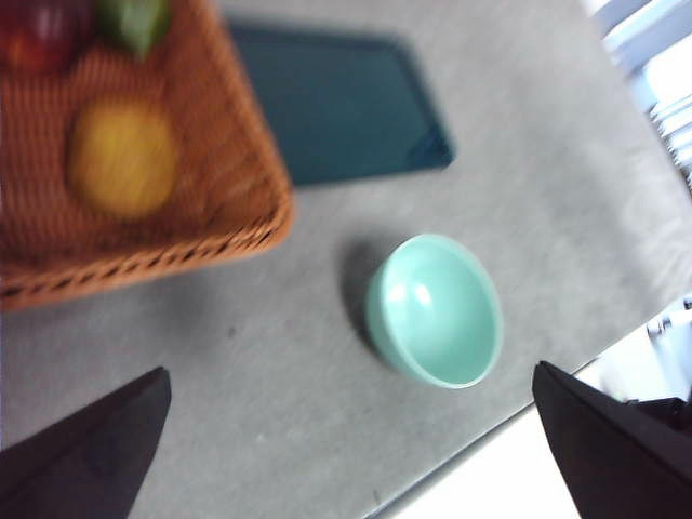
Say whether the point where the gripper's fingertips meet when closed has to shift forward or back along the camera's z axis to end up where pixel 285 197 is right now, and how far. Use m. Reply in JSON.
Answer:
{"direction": "forward", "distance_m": 0.199}

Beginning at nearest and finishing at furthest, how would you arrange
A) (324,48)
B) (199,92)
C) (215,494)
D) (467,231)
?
(215,494) < (199,92) < (324,48) < (467,231)

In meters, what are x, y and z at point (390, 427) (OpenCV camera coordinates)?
(0.029, 0.131, 0.384)

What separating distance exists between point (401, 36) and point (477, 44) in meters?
0.146

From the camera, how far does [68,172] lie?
27.5 cm

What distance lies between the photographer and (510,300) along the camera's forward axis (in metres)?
0.521

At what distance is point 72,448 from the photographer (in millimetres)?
86

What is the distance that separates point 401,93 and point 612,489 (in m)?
0.489

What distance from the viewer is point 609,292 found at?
636 millimetres

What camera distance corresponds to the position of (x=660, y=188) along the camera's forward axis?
0.842 metres

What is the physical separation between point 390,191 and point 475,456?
0.251 metres

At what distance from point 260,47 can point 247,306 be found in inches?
9.42

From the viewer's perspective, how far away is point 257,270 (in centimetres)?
36.5

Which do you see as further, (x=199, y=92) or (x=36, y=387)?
(x=199, y=92)

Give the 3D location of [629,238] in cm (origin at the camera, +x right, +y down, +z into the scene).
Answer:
(40.0, -3.1, 71.6)

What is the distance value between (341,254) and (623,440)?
1.097 ft

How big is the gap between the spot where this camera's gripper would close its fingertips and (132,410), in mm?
51

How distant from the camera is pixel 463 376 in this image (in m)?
0.383

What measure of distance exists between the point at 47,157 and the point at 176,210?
0.081 m

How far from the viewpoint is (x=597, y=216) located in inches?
26.99

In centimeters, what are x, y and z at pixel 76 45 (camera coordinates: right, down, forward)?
(-16.5, -12.7, 29.1)

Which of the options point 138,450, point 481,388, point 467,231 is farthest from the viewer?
point 467,231

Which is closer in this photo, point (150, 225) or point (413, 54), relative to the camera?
point (150, 225)

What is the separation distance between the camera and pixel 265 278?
36.6cm

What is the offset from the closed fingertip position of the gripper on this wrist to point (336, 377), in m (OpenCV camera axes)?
(-0.014, 0.060, 0.249)

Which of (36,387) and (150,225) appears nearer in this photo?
(36,387)

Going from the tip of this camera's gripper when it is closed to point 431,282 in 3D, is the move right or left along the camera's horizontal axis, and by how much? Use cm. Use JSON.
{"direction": "right", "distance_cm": 6.8}
